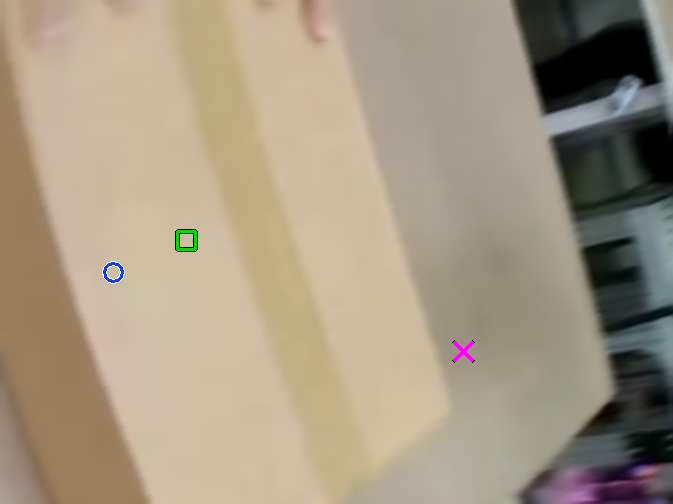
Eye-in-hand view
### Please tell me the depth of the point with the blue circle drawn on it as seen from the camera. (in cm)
38.3

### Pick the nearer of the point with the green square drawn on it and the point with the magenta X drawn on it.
point with the green square drawn on it

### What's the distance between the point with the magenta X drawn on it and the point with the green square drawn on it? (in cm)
41.2

